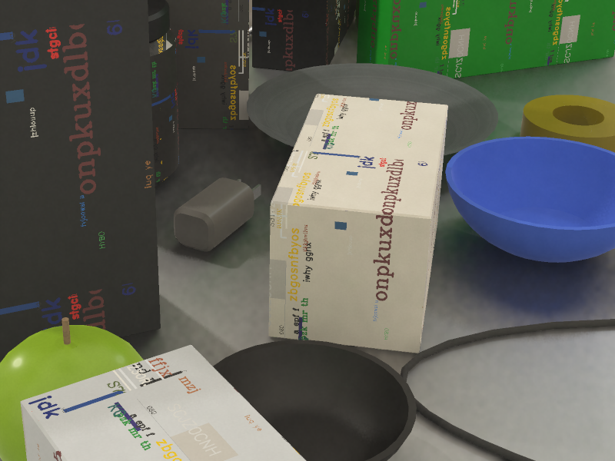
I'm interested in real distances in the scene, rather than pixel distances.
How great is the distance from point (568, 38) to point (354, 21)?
0.177 metres

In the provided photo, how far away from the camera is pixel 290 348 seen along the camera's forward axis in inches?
19.24

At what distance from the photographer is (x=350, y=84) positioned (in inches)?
30.71

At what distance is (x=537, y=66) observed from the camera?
2.806 feet

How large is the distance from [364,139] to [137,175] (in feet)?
0.397

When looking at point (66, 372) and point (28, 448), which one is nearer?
point (28, 448)

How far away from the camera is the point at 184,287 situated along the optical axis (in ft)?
1.881

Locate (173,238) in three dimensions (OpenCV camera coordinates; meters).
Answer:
(-0.071, 0.004, 0.616)

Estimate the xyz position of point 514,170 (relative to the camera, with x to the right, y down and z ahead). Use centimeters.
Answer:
(11.6, -3.3, 65.6)

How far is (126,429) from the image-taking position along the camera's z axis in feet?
1.173

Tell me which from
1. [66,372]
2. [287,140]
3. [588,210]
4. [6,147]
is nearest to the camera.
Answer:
[66,372]

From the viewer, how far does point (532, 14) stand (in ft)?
2.731

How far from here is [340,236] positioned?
1.659 feet

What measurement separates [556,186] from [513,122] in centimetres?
12.0

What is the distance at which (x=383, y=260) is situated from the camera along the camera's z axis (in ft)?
1.666

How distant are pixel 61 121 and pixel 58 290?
0.079 meters

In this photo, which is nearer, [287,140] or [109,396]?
[109,396]
